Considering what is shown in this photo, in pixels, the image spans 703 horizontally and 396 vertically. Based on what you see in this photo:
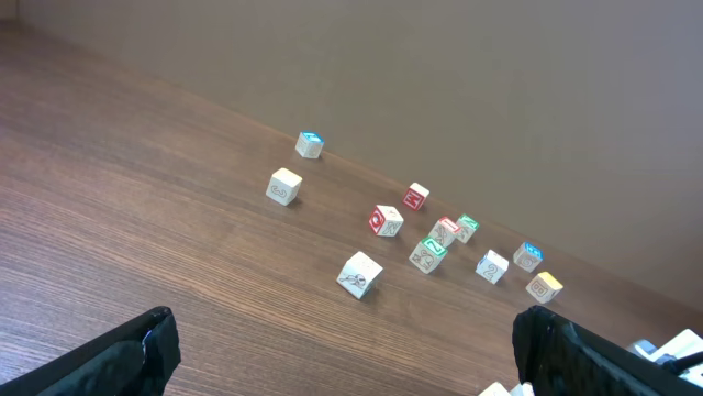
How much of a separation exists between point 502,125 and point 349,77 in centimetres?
25.8

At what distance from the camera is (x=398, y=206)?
1.836 feet

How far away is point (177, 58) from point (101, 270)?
421mm

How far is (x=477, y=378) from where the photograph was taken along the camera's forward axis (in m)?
0.331

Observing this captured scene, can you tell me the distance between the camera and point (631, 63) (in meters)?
0.518

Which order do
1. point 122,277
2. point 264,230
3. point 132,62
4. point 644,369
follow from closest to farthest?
point 644,369
point 122,277
point 264,230
point 132,62

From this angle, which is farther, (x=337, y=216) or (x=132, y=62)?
(x=132, y=62)

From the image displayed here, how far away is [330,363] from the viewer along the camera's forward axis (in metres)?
0.280

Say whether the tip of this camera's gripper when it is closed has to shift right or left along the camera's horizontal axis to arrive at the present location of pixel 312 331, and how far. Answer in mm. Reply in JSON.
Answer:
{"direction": "left", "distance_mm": 33}

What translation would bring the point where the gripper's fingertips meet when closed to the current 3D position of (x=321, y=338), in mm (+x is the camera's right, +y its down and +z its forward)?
(-25, 82, 202)

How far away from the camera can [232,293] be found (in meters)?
0.296

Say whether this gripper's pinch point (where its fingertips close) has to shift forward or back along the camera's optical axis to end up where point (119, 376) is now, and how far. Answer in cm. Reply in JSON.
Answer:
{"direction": "back", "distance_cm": 2.2}

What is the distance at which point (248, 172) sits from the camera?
46.2 centimetres

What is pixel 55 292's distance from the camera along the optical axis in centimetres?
23.7

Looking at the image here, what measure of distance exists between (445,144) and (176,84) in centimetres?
45.8

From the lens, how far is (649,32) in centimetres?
49.9

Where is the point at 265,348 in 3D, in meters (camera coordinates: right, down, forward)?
(-0.066, 0.112, 0.268)

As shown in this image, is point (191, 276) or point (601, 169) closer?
point (191, 276)

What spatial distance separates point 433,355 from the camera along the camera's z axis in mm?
333

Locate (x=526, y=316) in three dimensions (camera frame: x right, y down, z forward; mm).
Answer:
(48, 32, 97)

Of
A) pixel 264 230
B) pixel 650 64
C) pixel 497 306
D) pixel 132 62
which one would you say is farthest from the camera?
pixel 132 62

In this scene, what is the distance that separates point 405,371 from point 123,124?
1.382 ft

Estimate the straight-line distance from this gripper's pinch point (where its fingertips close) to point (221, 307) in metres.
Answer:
0.219

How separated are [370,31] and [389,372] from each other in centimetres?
45.5

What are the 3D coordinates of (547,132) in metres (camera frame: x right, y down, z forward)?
(0.316, -0.107, 0.575)

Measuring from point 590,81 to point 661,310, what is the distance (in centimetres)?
46.6

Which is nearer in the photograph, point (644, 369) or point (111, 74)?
point (644, 369)
